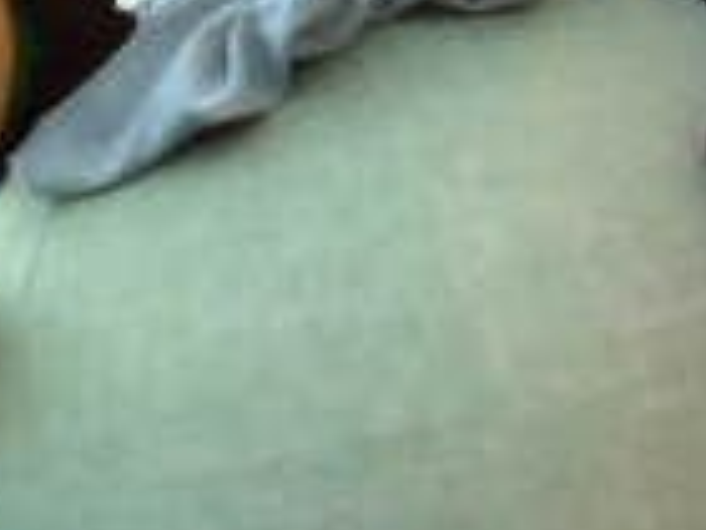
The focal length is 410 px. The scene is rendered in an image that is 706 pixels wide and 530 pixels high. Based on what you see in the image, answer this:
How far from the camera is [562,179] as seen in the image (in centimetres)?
15.6

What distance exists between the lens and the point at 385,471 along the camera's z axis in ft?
0.418

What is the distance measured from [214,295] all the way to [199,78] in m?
0.112

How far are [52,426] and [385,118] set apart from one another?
0.727 ft

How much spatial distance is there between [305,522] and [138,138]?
201mm

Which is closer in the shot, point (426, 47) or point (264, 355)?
point (264, 355)

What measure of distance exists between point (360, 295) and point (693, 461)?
14.1cm

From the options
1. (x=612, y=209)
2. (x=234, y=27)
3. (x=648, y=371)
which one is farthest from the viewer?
(x=234, y=27)

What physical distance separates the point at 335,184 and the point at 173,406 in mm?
115

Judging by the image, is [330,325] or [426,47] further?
[426,47]

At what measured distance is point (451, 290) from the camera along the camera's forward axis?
0.148m

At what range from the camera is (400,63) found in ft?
0.665

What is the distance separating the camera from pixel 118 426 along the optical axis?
152 mm

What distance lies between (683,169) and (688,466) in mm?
129

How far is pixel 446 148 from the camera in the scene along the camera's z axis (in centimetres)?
17.4

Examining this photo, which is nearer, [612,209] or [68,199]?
[612,209]

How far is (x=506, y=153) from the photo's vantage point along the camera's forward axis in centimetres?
16.6

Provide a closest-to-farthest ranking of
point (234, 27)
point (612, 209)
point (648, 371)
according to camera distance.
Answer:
point (648, 371) < point (612, 209) < point (234, 27)

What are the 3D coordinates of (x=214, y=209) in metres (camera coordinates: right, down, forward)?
(-0.065, -0.026, 0.187)

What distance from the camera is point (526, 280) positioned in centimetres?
14.3

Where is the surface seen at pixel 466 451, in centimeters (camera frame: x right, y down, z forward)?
(3.7, 6.2, 12.5)

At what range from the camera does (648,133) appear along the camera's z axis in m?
0.156

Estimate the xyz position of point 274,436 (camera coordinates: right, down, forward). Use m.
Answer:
(-0.028, 0.061, 0.139)
